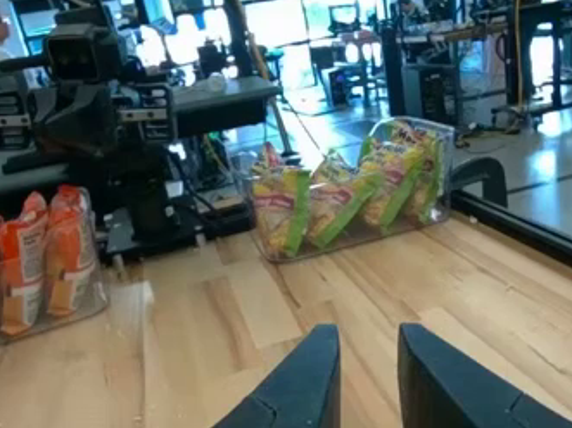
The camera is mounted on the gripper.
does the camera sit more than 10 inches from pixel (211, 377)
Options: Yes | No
Yes
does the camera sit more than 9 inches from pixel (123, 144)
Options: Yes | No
Yes
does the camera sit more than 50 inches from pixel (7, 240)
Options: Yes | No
No
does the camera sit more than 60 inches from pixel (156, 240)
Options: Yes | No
No
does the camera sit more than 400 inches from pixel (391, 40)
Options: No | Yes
No
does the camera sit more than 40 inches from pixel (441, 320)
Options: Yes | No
No
